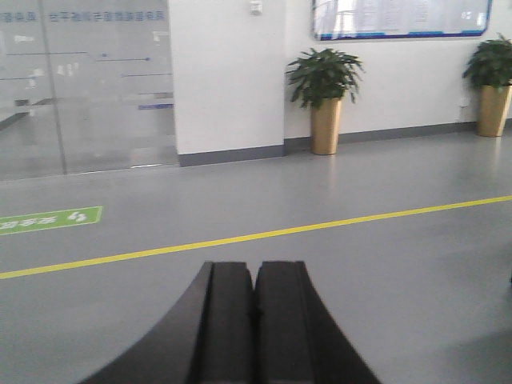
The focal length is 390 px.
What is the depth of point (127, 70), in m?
3.06
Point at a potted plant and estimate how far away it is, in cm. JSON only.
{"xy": [322, 75], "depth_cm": 337.5}
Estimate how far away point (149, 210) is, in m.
2.47
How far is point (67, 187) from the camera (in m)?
2.92
